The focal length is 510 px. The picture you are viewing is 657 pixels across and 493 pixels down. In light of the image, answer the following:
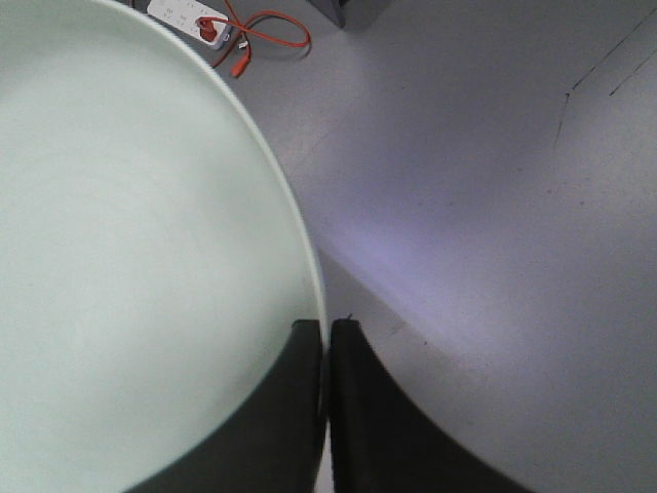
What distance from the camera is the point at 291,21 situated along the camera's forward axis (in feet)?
4.043

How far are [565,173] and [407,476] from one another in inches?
43.10

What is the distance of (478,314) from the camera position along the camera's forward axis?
40.70 inches

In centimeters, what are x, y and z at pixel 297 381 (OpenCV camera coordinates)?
(-0.5, 2.7, 8.7)

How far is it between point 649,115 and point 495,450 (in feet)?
2.399

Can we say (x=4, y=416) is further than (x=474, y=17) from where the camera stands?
No

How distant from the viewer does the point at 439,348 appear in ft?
3.414

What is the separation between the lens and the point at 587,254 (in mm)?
1006

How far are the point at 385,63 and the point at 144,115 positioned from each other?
1.099 m

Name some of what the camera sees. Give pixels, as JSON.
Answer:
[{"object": "red cable", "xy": [270, 36]}, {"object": "white power strip", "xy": [184, 16]}]

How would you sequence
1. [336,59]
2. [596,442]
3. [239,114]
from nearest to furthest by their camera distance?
1. [239,114]
2. [596,442]
3. [336,59]

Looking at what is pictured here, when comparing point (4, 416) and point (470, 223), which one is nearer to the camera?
point (4, 416)

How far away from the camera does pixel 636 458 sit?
0.938 metres

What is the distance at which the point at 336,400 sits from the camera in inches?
3.98

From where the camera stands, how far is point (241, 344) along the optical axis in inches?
5.74

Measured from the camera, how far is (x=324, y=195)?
114.6 centimetres

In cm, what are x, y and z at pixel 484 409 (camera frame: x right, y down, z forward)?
(30.7, 35.9, 100.2)

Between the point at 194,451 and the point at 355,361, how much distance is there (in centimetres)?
3.6
